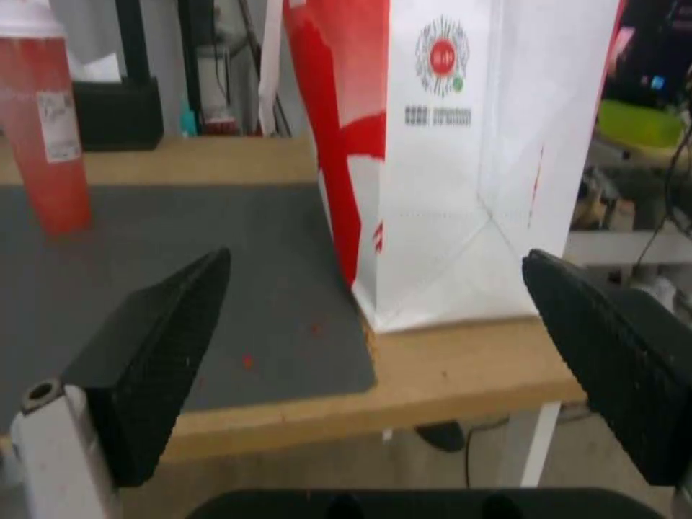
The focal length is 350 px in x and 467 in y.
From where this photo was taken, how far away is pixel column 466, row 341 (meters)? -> 0.347
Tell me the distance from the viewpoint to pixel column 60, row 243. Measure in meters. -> 0.428
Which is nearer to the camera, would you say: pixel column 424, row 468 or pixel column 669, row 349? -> pixel column 669, row 349
